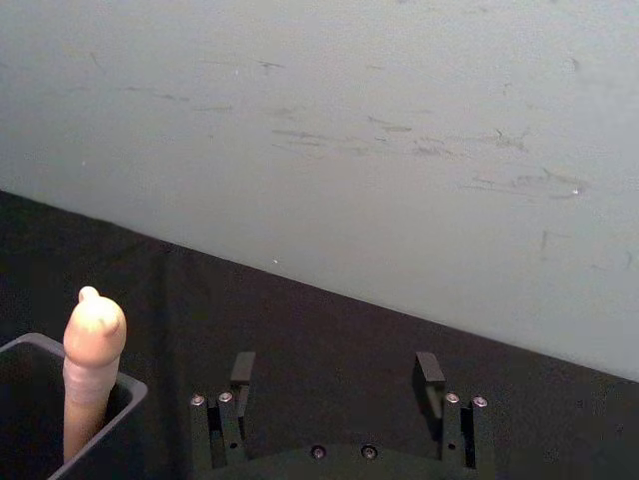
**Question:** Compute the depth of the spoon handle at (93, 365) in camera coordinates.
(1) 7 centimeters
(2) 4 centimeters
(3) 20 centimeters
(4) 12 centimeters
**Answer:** 4

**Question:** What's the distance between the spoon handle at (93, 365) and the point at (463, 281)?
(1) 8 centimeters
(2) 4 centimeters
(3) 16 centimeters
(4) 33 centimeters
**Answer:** 4

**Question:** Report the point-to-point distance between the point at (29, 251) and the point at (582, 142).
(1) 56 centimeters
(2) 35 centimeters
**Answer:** 1

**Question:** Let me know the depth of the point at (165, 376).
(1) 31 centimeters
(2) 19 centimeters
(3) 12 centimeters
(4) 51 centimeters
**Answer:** 1

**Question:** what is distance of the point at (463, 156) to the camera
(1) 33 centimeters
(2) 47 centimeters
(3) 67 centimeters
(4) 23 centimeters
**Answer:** 1

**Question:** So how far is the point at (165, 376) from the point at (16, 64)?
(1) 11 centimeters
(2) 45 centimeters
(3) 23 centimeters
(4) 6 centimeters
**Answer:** 2

